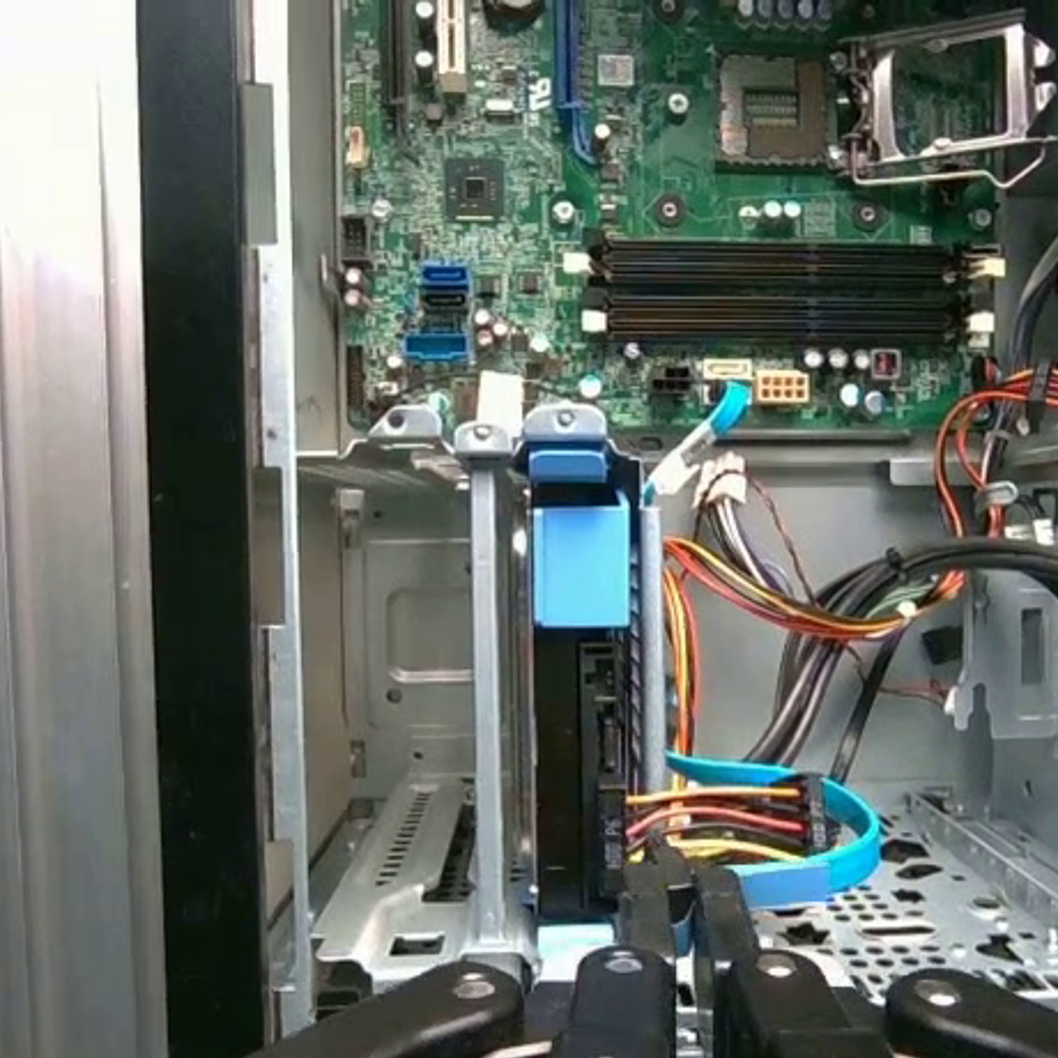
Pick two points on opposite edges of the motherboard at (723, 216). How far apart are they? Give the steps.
Physical size: about 24.2 cm
Edges: (343, 216), (992, 216)
Size in the image = 992 - 343 = 649 px
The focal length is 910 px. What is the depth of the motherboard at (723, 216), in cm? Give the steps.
Distance = focal length * physical size / size in the image = 910 * 24.2 / 649 = 33.9 cm
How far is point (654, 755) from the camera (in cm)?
21.1
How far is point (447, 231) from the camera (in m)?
0.334
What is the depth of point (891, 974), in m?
0.230
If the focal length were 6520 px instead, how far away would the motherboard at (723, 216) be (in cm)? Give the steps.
Distance = focal length * physical size / size in the image = 6520 * 24.2 / 649 = 243.1 cm
